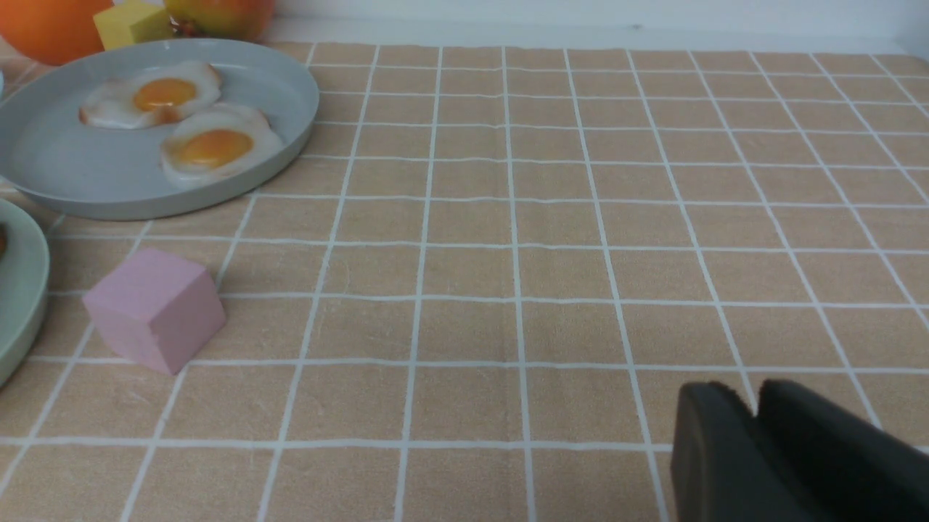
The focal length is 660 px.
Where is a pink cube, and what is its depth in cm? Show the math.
Position in the image: (154, 308)
Edge pixels: (114, 351), (200, 264)
Size in the image = √((200 - 114)² + (351 - 264)²) = 122 px
Actual size ≈ 5.2 cm
Distance = focal length × actual size / size in the image = 660 × 5.2 / 122 = 28.1 cm
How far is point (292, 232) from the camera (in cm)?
34.8
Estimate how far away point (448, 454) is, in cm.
25.6
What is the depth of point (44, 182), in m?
0.369
